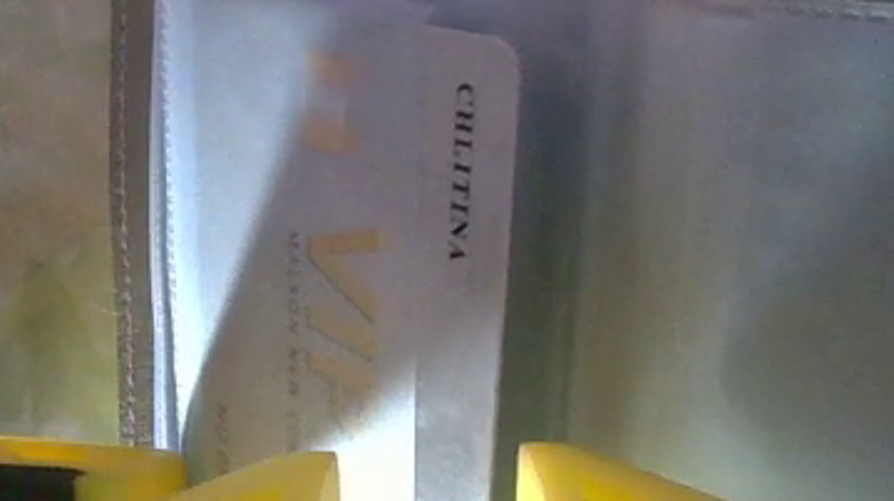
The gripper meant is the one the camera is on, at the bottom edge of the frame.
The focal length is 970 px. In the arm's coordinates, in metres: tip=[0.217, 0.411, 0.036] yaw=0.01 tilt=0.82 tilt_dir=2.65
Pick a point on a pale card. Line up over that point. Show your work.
Pale card: pixel (406, 239)
Spot straight below the gripper: (500, 458)
Gap right in the picture ≈ -0.012 m
Gap up in the picture ≈ 0.022 m
Picture right, in the arm's axes = (cos(yaw), sin(yaw)) = (cos(0.01), sin(0.01)) = (1.000, 0.010)
Picture up, in the arm's axes = (-sin(yaw), cos(yaw)) = (-0.010, 1.000)
Move = gap right × picture right + gap up × picture up = -0.012 × (1.000, 0.010) + 0.022 × (-0.010, 1.000) = (-0.012, 0.022) m
Target = tip + move = (0.217, 0.411) + (-0.012, 0.022) = (0.205, 0.433) m
Distance to move = √((-0.012)² + 0.022²) = 0.025 m
Lined up before the move (within 0.02 m)? 0.025 ≥ 0.02, so no
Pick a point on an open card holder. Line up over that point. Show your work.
Open card holder: pixel (850, 311)
Spot straight below the gripper: (500, 458)
Gap right in the picture ≈ 0.031 m
Gap up in the picture ≈ 0.019 m
Picture right, in the arm's axes = (cos(yaw), sin(yaw)) = (cos(0.01), sin(0.01)) = (1.000, 0.010)
Picture up, in the arm's axes = (-sin(yaw), cos(yaw)) = (-0.010, 1.000)
Move = gap right × picture right + gap up × picture up = 0.031 × (1.000, 0.010) + 0.019 × (-0.010, 1.000) = (0.031, 0.019) m
Target = tip + move = (0.217, 0.411) + (0.031, 0.019) = (0.248, 0.430) m
Distance to move = √(0.031² + 0.019²) = 0.036 m
Lined up before the move (within 0.02 m)? 0.036 ≥ 0.02, so no
